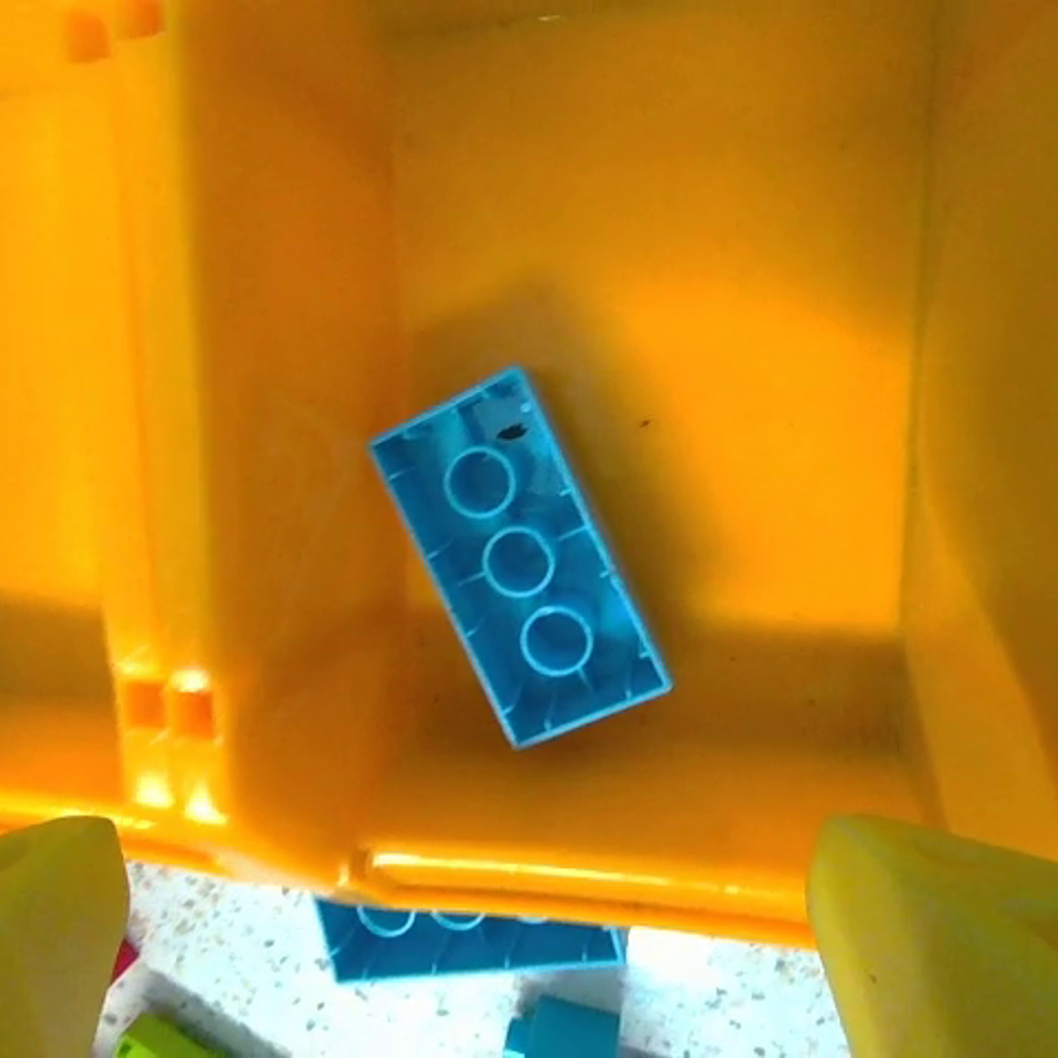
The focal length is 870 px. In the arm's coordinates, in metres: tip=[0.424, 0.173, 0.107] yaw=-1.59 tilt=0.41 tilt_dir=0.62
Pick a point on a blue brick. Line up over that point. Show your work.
Blue brick: at (516, 556)
Spot straight below the gripper: (556, 677)
Gap right in the image ≈ -0.007 m
Gap up in the image ≈ 0.022 m
Image right, in the arm's axes = (cos(yaw), sin(yaw)) = (cos(-1.59), sin(-1.59)) = (-0.019, -1.000)
Image up, in the arm's axes = (-sin(yaw), cos(yaw)) = (1.000, -0.019)
Move = gap right × image right + gap up × image up = -0.007 × (-0.019, -1.000) + 0.022 × (1.000, -0.019) = (0.022, 0.007) m
New position = tip + move = (0.424, 0.173) + (0.022, 0.007) = (0.446, 0.180) m
Length of the move = √(0.022² + 0.007²) = 0.023 m
Lined up before moving (within 0.02 m)? 0.023 ≥ 0.02, so no
